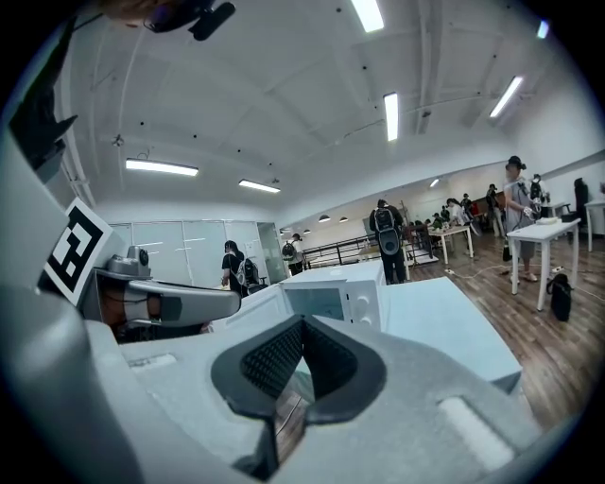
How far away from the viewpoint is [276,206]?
5208 millimetres

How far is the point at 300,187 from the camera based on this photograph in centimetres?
462.1

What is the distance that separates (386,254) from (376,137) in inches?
124.87

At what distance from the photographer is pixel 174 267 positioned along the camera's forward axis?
2306 mm

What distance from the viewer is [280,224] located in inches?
204.09

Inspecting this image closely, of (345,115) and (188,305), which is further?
(345,115)

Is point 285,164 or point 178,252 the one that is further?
point 285,164

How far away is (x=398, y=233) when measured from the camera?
195.4 centimetres

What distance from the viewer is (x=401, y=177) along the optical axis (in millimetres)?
3127

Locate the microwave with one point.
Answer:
(336, 297)

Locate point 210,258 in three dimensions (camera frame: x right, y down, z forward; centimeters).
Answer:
(-220.8, 36.4, 298.2)

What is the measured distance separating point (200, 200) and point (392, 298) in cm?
408.5

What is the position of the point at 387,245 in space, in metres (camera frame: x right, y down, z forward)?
(1.250, 0.035, 1.992)

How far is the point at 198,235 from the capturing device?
2.843 m

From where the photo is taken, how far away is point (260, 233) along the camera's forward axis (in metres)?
4.545

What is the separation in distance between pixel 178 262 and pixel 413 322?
11.919 feet

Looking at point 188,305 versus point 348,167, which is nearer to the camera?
point 188,305

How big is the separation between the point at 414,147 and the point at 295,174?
362.1 centimetres
